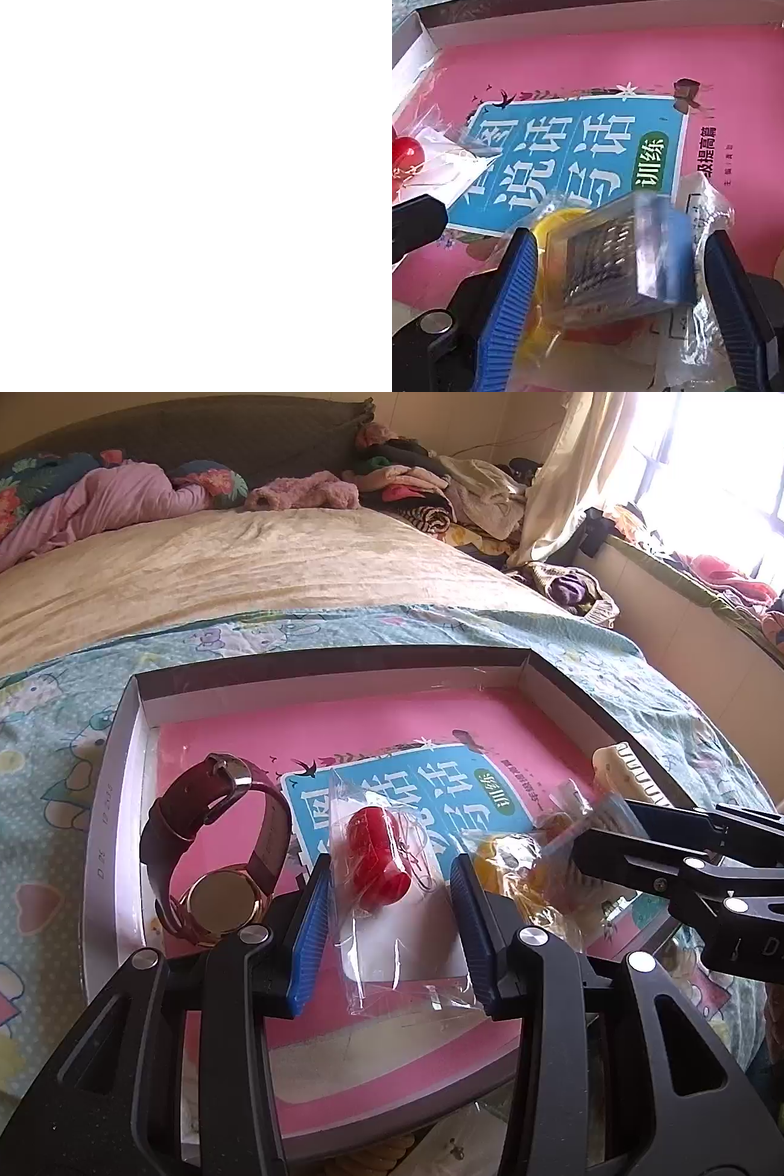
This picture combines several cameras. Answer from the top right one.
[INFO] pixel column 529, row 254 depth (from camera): 11.4 centimetres.
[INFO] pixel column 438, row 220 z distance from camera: 15.1 centimetres.
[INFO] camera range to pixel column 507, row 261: 10.4 centimetres.
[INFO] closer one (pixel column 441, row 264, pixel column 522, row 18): Pixel column 441, row 264.
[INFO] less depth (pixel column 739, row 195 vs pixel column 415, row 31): Pixel column 739, row 195.
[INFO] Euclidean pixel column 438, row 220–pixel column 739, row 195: 11.4 centimetres.
